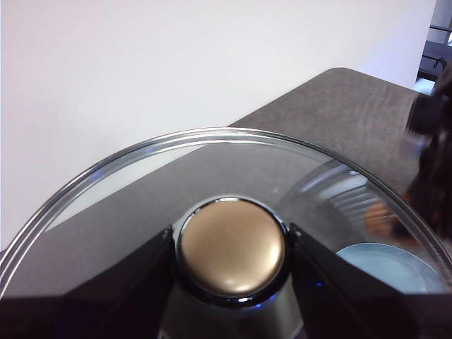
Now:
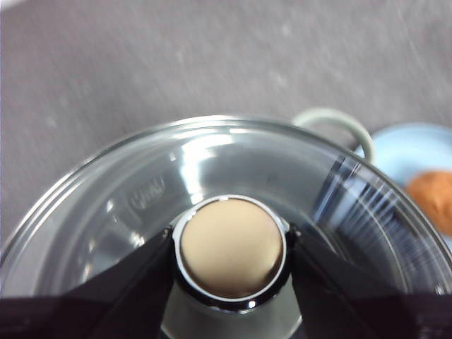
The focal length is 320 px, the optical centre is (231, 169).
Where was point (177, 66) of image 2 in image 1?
hidden
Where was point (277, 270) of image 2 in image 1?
moved
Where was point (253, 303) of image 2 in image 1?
moved
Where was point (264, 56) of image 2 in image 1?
hidden
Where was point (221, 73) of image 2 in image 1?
hidden
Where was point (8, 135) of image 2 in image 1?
hidden
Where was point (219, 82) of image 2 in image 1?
hidden
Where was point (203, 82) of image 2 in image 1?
hidden
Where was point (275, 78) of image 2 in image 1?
hidden
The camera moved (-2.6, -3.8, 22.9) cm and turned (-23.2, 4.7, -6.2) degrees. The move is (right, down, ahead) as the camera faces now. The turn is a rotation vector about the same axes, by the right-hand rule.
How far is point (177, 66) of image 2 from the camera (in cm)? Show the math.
Same point in image 1: hidden, so can't triangulate
Estimated depth ≈ 44.1 cm
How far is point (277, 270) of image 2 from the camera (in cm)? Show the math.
Same point in image 1: it moved, so can't triangulate
Estimated depth ≈ 10.2 cm
